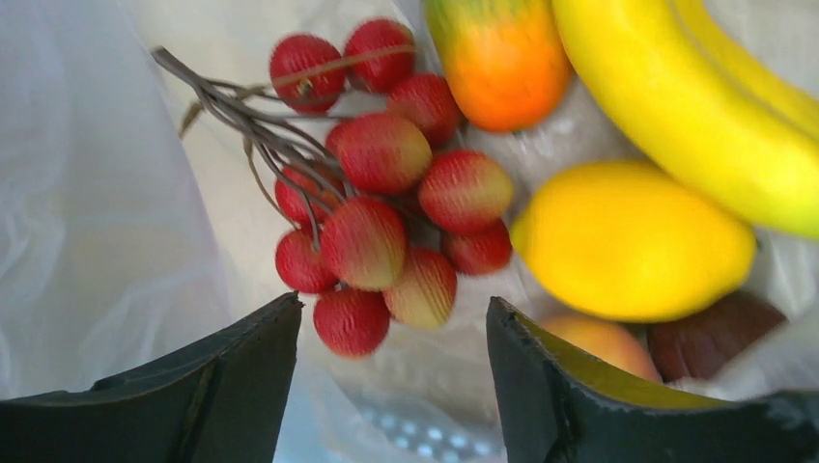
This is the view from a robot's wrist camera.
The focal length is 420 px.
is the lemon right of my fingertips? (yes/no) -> yes
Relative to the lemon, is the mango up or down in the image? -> up
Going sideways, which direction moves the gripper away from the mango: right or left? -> left
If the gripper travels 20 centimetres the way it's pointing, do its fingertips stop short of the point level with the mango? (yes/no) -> no
